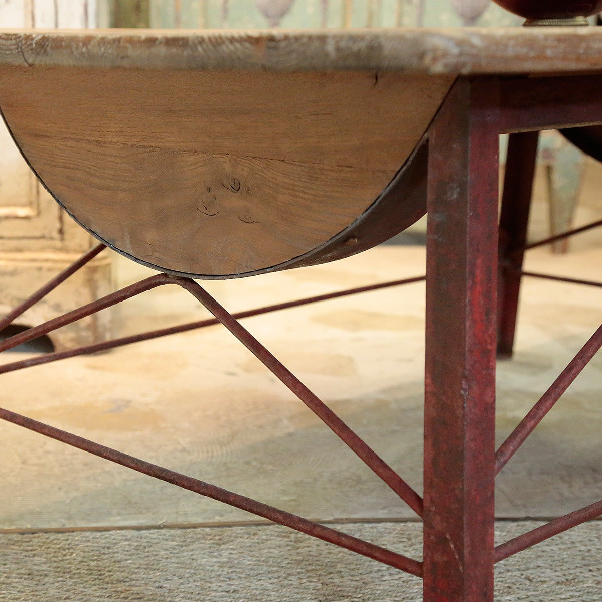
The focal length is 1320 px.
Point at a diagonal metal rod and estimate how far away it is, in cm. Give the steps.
Position in the image: (306, 396)
Edge pixels: (174, 277), (421, 508)
Size in the image = √((421 − 174)² + (508 − 277)²) = 338 px
True size ≈ 51.6 cm
Distance = focal length × true size ÷ size in the image = 1320 × 51.6 ÷ 338 = 201.5 cm
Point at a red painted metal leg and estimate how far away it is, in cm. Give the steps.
Position in the image: (513, 231)
Edge pixels: (502, 355), (524, 132)
Size in the image = √((524 − 502)² + (355 − 132)²) = 224 px
True size ≈ 55.7 cm
Distance = focal length × true size ÷ size in the image = 1320 × 55.7 ÷ 224 = 328.2 cm
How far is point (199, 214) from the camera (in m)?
2.023
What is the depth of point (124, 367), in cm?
331.3
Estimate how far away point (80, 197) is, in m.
2.120
